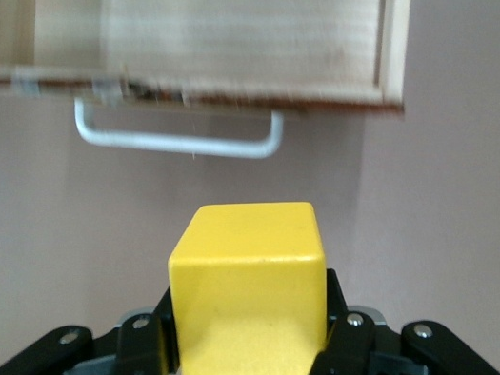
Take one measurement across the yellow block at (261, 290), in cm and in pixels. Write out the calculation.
Physical size ≈ 5.0 cm
Opposite edges: (172, 292), (325, 290)
Size in pixels = √((325 - 172)² + (292 - 290)²) = 153 px
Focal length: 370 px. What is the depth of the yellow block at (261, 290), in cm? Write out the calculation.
Depth = focal length · physical size / size in pixels = 370 · 5.0 / 153 = 12.1 cm
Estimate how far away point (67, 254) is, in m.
0.448
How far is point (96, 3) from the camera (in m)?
0.313
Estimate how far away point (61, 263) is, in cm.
44.9
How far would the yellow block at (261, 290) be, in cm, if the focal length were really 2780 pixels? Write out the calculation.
Depth = focal length · physical size / size in pixels = 2780 · 5.0 / 153 = 90.8 cm
